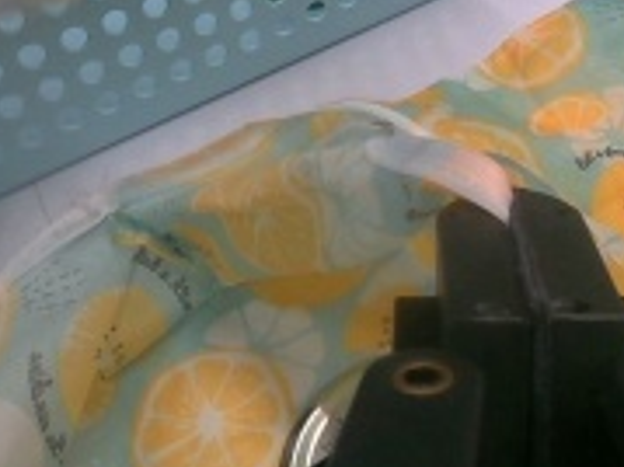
Q: Is pixel (284, 447) farther from the camera than pixel (298, 40)? Yes or no?
A: No.
Q: Can you tell me which is farther away, pixel (85, 123) or pixel (231, 350)?
A: Pixel (85, 123).
Q: Report the depth value at pixel (50, 36). Give it in cm.
A: 26.8 cm.
Q: Under 70 cm from the camera, pixel (8, 50)? Yes or no?
A: Yes.
Q: What is the direct line distance between pixel (85, 123) and pixel (50, 36)? Give it in cm.
A: 4.1 cm.
Q: Estimate, in the real 3D scene, the distance from pixel (315, 367) to pixel (284, 447). Give it in cm.
A: 2.7 cm.
